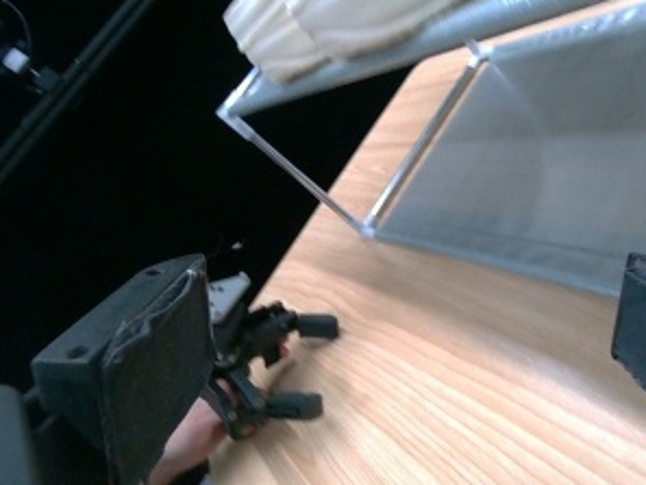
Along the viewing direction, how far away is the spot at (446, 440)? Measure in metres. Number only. 0.30
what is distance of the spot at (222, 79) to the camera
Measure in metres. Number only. 1.21
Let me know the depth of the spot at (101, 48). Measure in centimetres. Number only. 109
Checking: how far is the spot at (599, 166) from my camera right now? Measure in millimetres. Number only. 322
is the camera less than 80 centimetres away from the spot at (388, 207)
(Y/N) Y
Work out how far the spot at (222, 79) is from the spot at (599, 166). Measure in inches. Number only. 42
